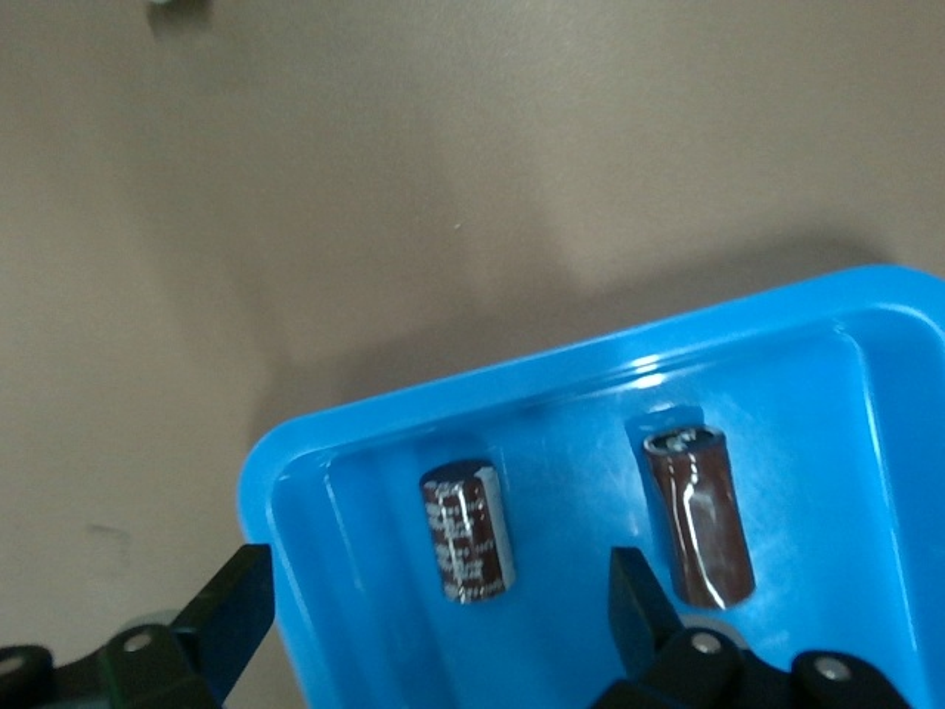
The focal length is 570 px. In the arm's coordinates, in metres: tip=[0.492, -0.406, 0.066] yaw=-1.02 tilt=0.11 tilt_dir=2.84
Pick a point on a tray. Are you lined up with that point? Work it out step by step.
Tray: pixel (818, 375)
Going straight down, the gripper lands at: (458, 514)
Error right in the picture ≈ 0.135 m
Error up in the picture ≈ 0.045 m
Picture right, in the arm's axes = (cos(yaw), sin(yaw)) = (cos(-1.02), sin(-1.02)) = (0.523, -0.852)
Picture up, in the arm's axes = (-sin(yaw), cos(yaw)) = (0.852, 0.523)
Move = error right * picture right + error up * picture up = 0.135 * (0.523, -0.852) + 0.045 * (0.852, 0.523) = (0.109, -0.091) m
Goal = tip + move = (0.492, -0.406) + (0.109, -0.091) = (0.601, -0.497) m
Length of the move = sqrt(0.109^2 + (-0.091)^2) = 0.142 m
Lined up (within 0.02 m)? 0.142 >= 0.02, so no
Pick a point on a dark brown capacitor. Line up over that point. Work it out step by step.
Dark brown capacitor: pixel (461, 491)
Going straight down, the gripper lands at: (458, 514)
Error right in the picture ≈ 0.002 m
Error up in the picture ≈ 0.008 m
Picture right, in the arm's axes = (cos(yaw), sin(yaw)) = (cos(-1.02), sin(-1.02)) = (0.523, -0.852)
Picture up, in the arm's axes = (-sin(yaw), cos(yaw)) = (0.852, 0.523)
Move = error right * picture right + error up * picture up = 0.002 * (0.523, -0.852) + 0.008 * (0.852, 0.523) = (0.008, 0.002) m
Goal = tip + move = (0.492, -0.406) + (0.008, 0.002) = (0.500, -0.404) m
Length of the move = sqrt(0.008^2 + 0.002^2) = 0.008 m
Lined up to begin with (within 0.02 m)? 0.008 < 0.02, so yes
